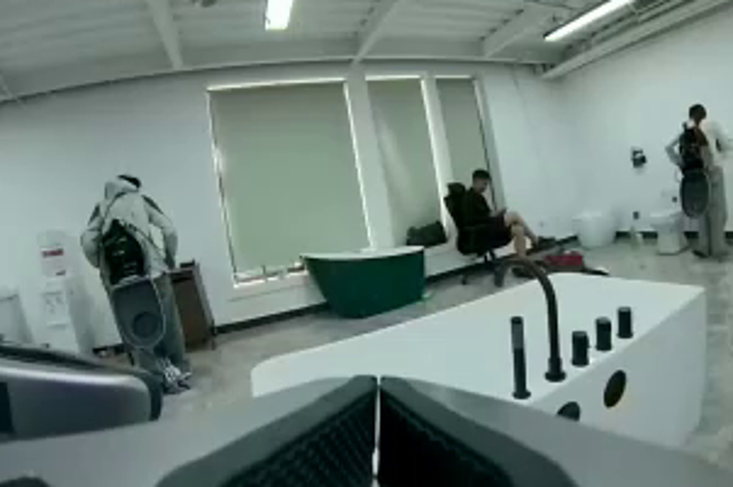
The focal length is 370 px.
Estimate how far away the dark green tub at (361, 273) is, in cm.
366.9
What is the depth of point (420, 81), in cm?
457.2
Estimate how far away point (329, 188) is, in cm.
411.7
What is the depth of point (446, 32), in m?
4.197
